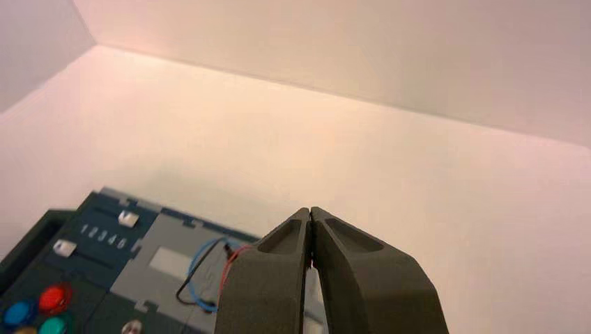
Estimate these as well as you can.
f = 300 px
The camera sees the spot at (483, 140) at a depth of 520 mm.
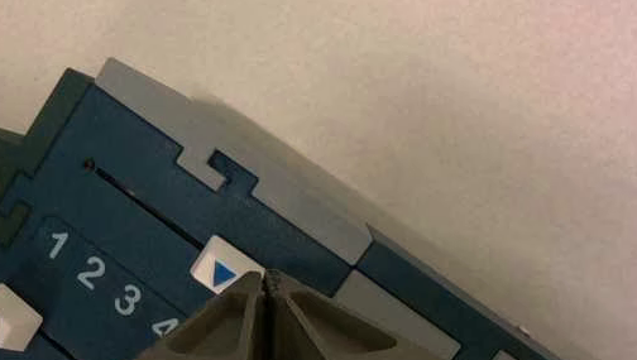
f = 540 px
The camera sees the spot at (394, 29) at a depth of 246 mm.
